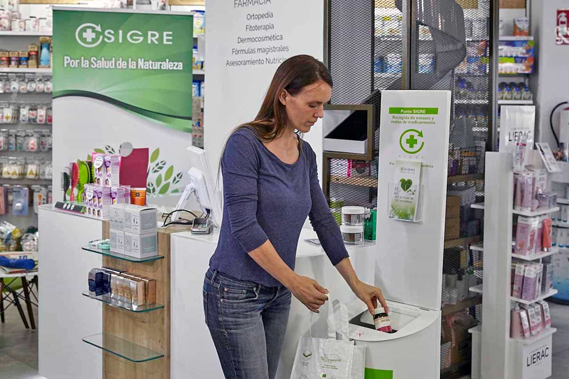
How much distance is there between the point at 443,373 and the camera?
165 inches

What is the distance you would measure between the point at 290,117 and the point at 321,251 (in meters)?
0.87

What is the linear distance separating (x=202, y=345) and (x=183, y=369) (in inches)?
8.7

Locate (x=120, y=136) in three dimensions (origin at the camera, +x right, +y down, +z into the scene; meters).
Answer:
(-1.20, -0.39, 5.01)

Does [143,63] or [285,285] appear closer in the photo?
[285,285]

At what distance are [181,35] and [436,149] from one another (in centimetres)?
279

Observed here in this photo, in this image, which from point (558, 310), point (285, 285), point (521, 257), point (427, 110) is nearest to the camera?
point (285, 285)

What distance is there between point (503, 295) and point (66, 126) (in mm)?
3109

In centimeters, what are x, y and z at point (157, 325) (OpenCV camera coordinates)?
(-62, 66, 331)

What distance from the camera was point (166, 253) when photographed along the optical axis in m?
3.20

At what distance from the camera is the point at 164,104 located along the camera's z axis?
5109 mm

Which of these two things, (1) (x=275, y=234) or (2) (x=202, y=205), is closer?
(1) (x=275, y=234)

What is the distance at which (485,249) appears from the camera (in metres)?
4.11

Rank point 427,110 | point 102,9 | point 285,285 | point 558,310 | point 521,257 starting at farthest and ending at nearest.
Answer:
1. point 558,310
2. point 102,9
3. point 521,257
4. point 427,110
5. point 285,285

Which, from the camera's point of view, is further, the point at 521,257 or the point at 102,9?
the point at 102,9

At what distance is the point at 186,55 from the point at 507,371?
309 centimetres

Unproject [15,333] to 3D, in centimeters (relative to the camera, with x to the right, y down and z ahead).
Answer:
(-208, 111, 530)

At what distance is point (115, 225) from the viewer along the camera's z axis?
3.32 m

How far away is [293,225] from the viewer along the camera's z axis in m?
2.18

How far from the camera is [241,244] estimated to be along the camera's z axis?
2055 mm

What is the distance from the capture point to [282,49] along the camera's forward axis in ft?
13.3

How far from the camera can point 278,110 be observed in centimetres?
216

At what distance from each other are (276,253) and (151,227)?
132 cm
